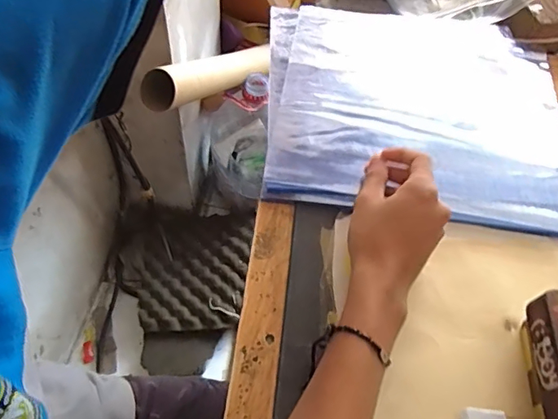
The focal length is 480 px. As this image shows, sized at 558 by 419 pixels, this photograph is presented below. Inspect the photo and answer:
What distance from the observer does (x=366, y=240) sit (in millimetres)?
365

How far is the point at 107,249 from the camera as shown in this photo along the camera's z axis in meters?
1.293

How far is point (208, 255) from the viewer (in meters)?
1.324

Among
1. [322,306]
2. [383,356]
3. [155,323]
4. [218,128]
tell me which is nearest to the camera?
[383,356]

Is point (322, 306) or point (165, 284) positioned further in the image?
point (165, 284)

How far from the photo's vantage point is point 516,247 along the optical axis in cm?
44.1

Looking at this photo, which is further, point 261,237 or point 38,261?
point 38,261

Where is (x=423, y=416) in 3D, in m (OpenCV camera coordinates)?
(0.106, 0.150, 0.359)

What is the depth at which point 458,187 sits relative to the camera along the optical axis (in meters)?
0.455

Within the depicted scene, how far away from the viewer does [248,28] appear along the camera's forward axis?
55.79 inches

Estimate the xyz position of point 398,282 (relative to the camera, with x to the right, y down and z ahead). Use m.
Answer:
(0.088, 0.053, 0.354)

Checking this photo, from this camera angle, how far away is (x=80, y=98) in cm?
26.8

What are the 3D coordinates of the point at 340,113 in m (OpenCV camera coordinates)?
(0.065, -0.101, 0.500)

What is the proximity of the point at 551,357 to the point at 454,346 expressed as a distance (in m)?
0.069

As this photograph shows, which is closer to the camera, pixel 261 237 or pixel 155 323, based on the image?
pixel 261 237

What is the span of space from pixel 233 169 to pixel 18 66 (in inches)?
41.95

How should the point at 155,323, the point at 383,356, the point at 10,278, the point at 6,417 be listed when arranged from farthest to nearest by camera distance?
the point at 155,323
the point at 383,356
the point at 10,278
the point at 6,417

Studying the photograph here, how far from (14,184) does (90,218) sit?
3.231ft

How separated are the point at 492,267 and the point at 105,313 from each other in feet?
3.614

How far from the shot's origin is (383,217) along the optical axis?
37.2cm

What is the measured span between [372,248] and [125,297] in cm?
106.5

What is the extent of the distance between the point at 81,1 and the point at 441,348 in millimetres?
347

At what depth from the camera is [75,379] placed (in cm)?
57.8
